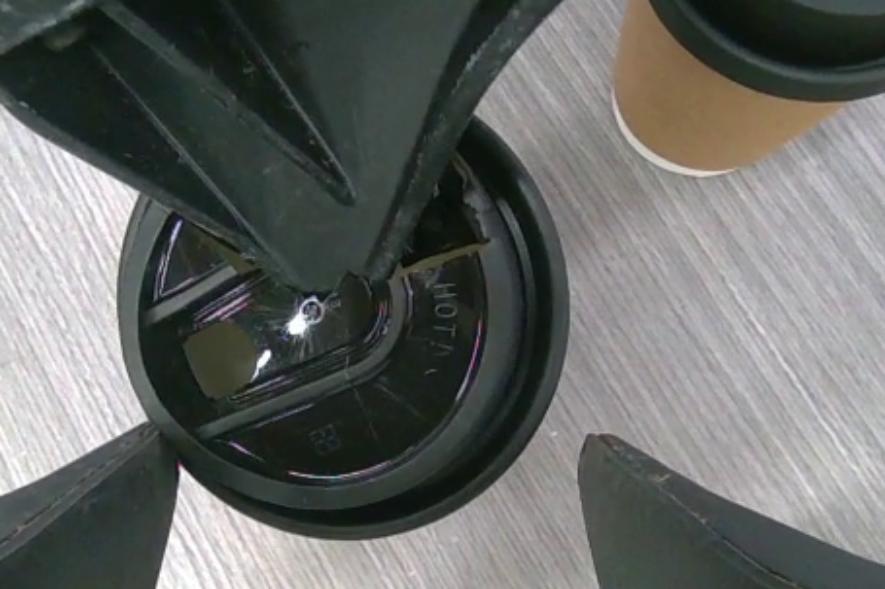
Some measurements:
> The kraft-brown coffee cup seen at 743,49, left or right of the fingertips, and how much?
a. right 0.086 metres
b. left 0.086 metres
a
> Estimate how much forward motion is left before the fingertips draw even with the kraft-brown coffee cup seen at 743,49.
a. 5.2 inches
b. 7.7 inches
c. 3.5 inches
c
